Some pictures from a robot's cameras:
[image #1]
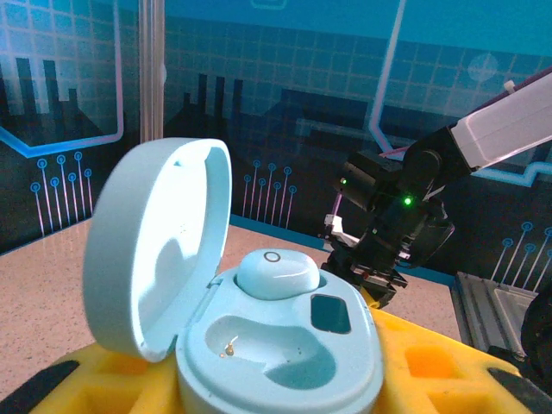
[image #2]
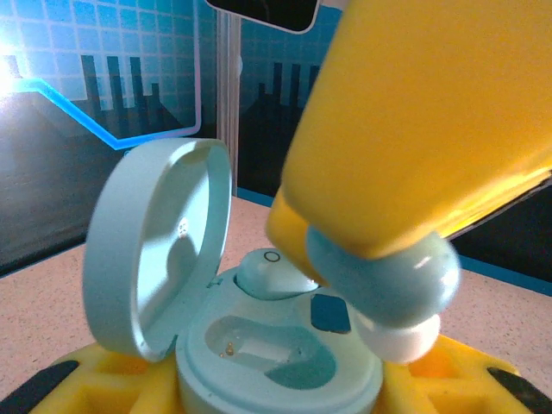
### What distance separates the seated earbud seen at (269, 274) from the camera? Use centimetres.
~8 centimeters.

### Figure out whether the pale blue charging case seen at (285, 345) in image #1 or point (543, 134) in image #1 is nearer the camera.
The pale blue charging case seen at (285, 345) in image #1.

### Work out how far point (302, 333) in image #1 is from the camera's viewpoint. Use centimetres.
~8 centimeters.

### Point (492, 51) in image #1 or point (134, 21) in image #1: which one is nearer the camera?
Point (492, 51) in image #1.

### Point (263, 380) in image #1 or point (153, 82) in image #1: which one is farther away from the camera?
Point (153, 82) in image #1.

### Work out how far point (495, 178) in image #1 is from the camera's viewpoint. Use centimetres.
~60 centimeters.

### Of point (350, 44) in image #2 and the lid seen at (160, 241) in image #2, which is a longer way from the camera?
The lid seen at (160, 241) in image #2.

